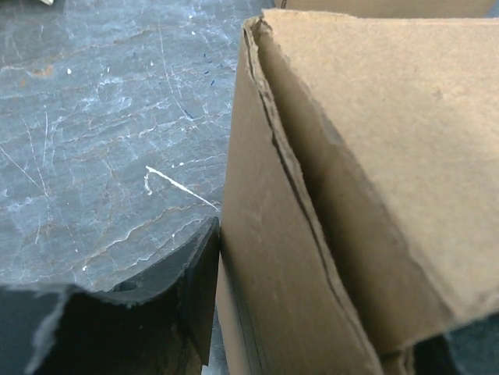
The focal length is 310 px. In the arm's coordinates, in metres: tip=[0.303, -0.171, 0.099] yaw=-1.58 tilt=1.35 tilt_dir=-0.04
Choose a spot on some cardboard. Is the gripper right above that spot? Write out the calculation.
Cardboard: at (439, 12)
Where the gripper would land: (233, 264)
Gap right in the picture ≈ 0.229 m
Gap up in the picture ≈ 0.288 m
Picture right, in the arm's axes = (cos(yaw), sin(yaw)) = (cos(-1.58), sin(-1.58)) = (-0.009, -1.000)
Picture up, in the arm's axes = (-sin(yaw), cos(yaw)) = (1.000, -0.009)
Move = gap right × picture right + gap up × picture up = 0.229 × (-0.009, -1.000) + 0.288 × (1.000, -0.009) = (0.286, -0.232) m
Target = tip + move = (0.303, -0.171) + (0.286, -0.232) = (0.589, -0.403) m
Length of the move = √(0.286² + (-0.232)²) = 0.368 m
Lined up (within 0.02 m)? 0.368 ≥ 0.02, so no
